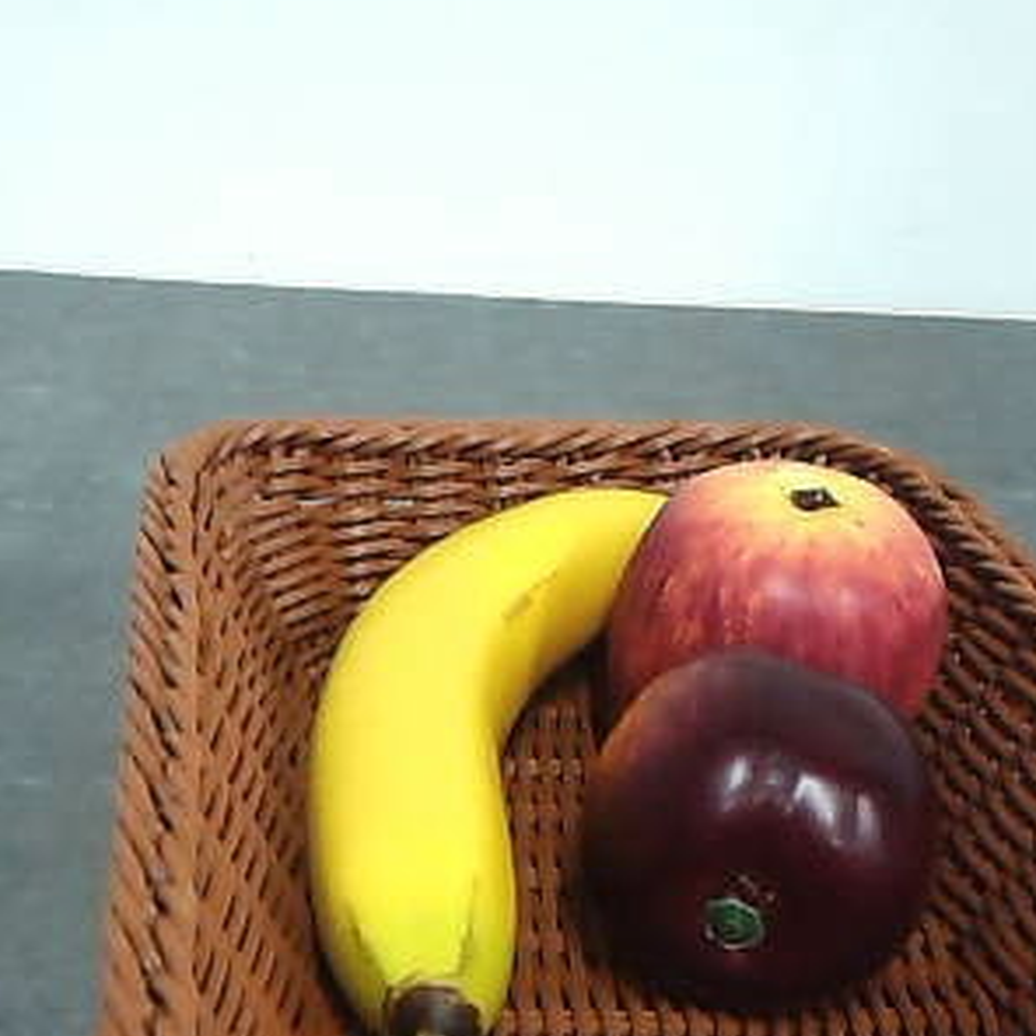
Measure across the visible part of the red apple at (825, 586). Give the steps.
Physical span ≈ 6.5 cm
Edges: (626, 577), (948, 592)
Apparent span = √((948 - 626)² + (592 - 577)²) = 322 px
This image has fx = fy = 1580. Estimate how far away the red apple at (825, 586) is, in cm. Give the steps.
Depth = focal length × physical span / apparent span = 1580 × 6.5 / 322 = 31.9 cm
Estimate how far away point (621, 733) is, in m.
0.298
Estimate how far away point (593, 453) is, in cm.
39.9
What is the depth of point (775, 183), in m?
0.691
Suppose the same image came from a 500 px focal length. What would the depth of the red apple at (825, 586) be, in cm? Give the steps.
Depth = focal length × physical span / apparent span = 500 × 6.5 / 322 = 10.1 cm
